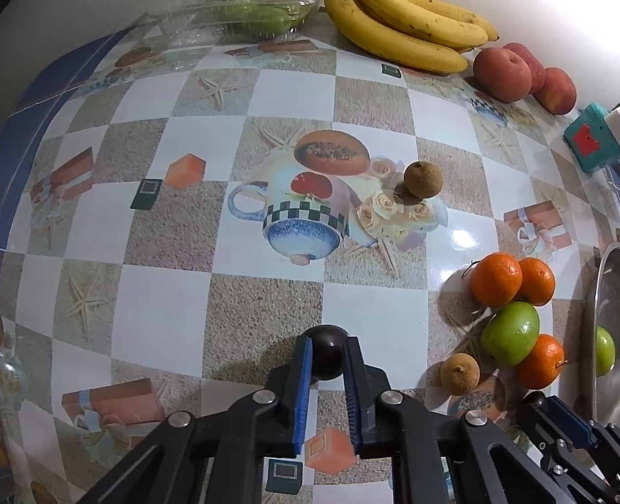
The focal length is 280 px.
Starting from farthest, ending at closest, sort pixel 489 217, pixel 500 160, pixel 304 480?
pixel 500 160 > pixel 489 217 > pixel 304 480

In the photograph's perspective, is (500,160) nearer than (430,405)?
No

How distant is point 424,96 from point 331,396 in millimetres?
260

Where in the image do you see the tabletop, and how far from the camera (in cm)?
[162,314], 14.6 cm

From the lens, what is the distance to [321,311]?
6.06 inches

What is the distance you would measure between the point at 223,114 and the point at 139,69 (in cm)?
15.7

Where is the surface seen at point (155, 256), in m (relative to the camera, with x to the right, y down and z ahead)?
(-0.098, 0.001, 0.156)

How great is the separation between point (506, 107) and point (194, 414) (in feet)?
1.375

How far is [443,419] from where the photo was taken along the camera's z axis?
65 millimetres

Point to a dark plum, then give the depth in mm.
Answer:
(327, 350), 125 mm

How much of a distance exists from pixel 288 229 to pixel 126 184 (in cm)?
13.1

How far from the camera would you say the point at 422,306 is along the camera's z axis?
15.9 cm

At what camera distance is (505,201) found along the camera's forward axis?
7.48 inches

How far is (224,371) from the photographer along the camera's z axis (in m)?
0.139

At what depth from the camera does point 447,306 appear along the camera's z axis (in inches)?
6.29

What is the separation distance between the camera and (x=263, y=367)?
142mm

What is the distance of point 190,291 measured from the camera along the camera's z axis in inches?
5.98

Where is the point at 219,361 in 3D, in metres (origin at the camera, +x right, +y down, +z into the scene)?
(-0.052, 0.061, 0.141)
